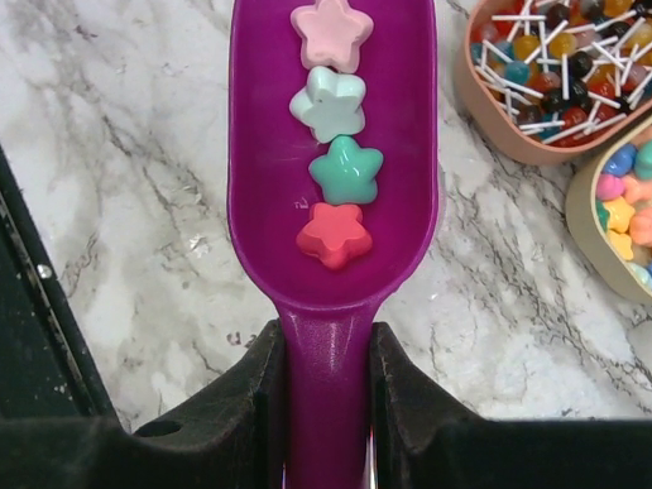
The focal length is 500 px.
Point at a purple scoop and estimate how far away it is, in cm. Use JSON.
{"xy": [325, 306], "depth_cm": 12.7}
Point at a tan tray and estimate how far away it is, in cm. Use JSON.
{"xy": [488, 113], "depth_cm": 27.6}
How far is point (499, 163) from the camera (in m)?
0.307
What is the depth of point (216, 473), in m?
0.061
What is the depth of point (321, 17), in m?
0.145
